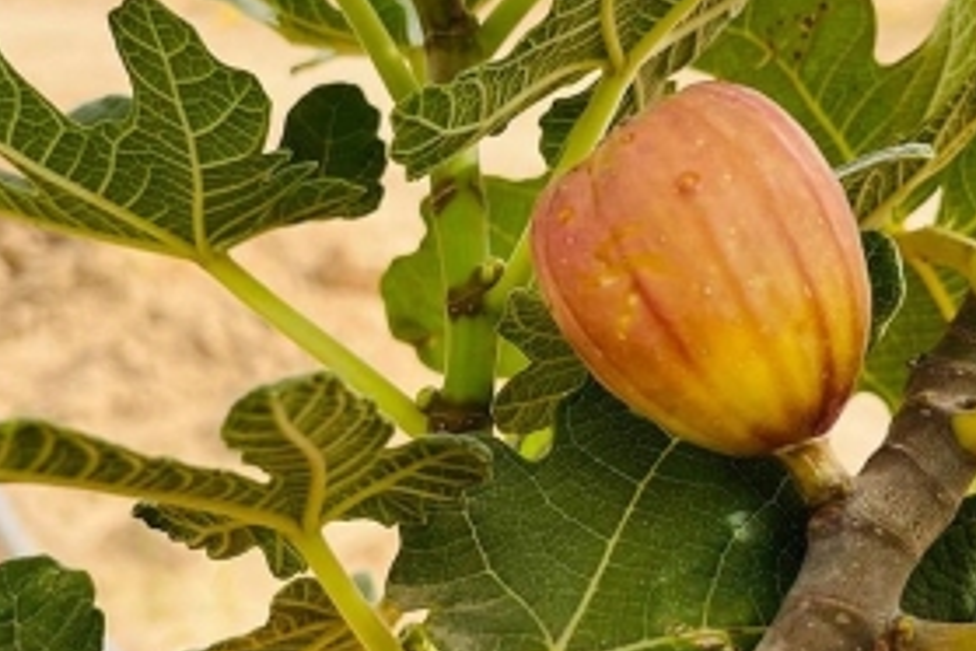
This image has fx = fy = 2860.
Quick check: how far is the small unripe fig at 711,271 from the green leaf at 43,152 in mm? about 107 mm
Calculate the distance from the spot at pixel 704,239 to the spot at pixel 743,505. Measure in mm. about 48 mm
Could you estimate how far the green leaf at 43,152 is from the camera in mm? about 416 mm
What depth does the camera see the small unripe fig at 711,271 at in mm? about 368 mm
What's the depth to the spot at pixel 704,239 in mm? about 368 mm
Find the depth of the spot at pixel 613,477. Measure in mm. about 403 mm
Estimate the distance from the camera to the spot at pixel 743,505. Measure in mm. about 400 mm
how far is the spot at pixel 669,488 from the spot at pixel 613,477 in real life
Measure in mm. about 8 mm
